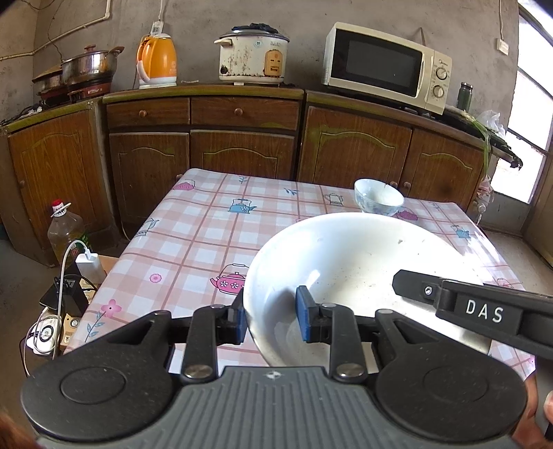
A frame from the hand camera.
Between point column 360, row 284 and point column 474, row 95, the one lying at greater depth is point column 474, row 95.
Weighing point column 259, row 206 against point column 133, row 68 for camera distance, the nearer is point column 259, row 206.
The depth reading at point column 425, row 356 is 0.06 m.
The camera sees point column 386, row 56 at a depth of 0.66 m.
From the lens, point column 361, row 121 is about 0.74 m away.
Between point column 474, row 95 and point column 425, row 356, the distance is 1.64 m.
